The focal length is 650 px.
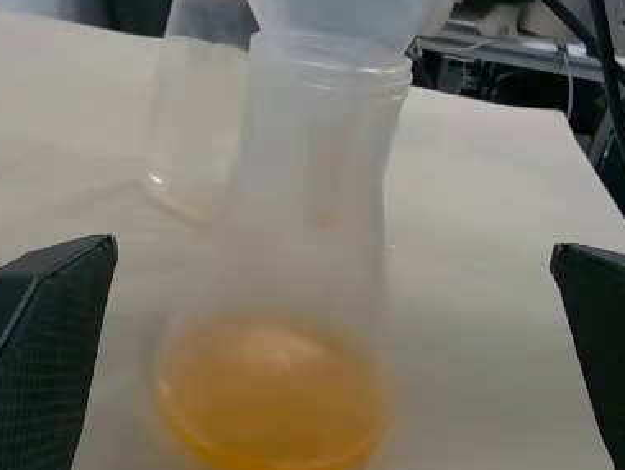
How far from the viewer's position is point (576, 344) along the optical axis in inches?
3.77

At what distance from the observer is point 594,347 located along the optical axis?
0.292 feet

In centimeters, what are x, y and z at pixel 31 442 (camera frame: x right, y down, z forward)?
(-3.0, 2.2, 6.8)

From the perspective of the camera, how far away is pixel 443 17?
0.717 ft

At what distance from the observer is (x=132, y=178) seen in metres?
0.399

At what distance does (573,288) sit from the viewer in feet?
0.320

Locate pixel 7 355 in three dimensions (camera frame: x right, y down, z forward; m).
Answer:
(-0.030, 0.012, 0.063)

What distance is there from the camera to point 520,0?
0.283 metres

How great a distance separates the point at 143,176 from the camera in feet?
1.323

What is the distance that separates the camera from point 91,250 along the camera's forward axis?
8.9 centimetres

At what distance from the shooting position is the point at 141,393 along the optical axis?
0.232 meters

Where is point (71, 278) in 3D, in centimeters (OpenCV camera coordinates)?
(-3.0, 0.5, 8.0)
